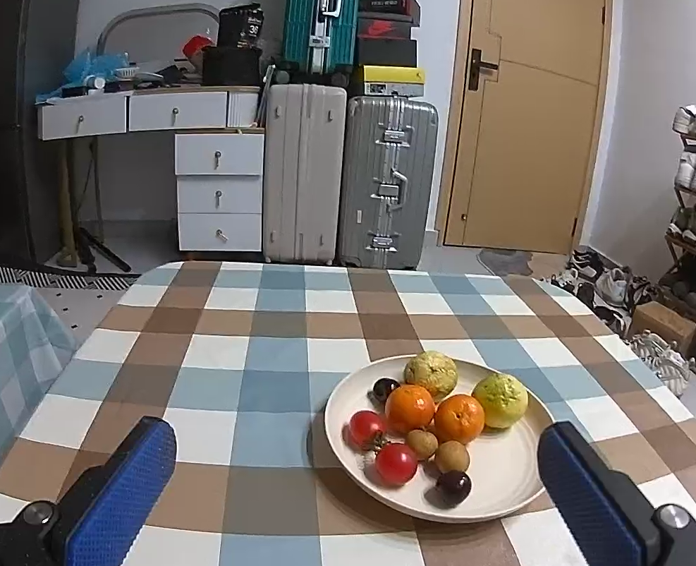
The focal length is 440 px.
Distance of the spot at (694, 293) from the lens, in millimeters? About 1329 mm
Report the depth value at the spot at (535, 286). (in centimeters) About 72 cm
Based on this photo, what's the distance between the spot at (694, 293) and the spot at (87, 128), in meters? About 2.56 m
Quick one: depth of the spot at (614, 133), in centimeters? About 238 cm
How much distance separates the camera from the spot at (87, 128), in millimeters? About 1487 mm
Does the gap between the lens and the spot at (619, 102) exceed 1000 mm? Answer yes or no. Yes
